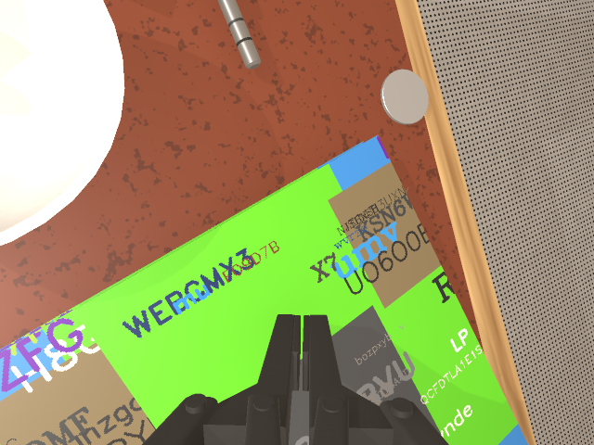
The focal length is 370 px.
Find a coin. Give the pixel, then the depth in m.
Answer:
[404,96], 0.170 m

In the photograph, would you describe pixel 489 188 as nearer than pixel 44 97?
No

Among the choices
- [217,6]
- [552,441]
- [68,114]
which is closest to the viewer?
[68,114]

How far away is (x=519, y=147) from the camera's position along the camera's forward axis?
1.378 m

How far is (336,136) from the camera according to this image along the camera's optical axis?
0.525 ft

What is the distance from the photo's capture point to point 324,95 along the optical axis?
0.158m

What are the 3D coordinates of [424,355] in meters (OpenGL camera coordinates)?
(0.056, -0.058, -0.159)

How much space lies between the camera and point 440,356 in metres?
0.162

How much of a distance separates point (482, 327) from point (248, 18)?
0.182m

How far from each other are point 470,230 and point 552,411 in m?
1.699

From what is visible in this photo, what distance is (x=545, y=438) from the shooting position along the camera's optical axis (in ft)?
4.617

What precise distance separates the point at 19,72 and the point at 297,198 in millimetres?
100

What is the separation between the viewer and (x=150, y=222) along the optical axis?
0.440 feet

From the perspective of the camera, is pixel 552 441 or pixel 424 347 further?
pixel 552 441

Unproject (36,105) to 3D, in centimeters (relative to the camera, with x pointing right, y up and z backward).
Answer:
(-8.5, 3.8, -11.9)

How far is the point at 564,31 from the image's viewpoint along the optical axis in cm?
147.0

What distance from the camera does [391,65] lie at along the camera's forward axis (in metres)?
0.170

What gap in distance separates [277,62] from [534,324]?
5.271 feet
